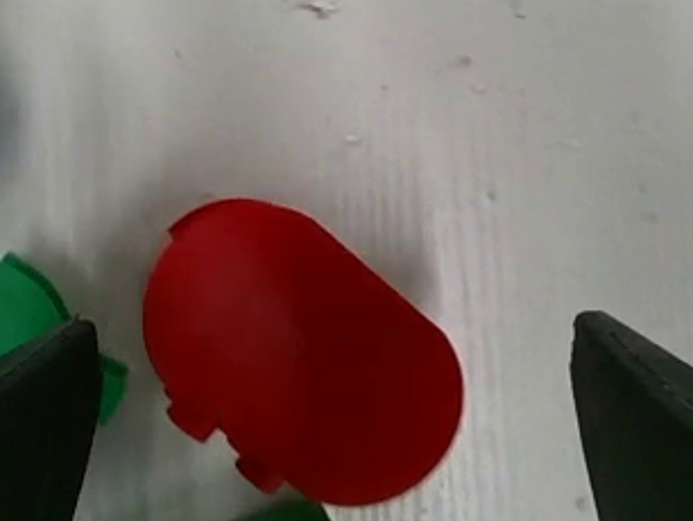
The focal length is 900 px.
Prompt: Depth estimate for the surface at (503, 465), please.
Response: about 20.3 cm

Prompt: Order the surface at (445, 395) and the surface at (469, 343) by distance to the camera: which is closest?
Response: the surface at (445, 395)

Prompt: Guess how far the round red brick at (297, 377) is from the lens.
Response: about 15.7 cm

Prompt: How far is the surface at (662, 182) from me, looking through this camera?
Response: about 20.5 cm

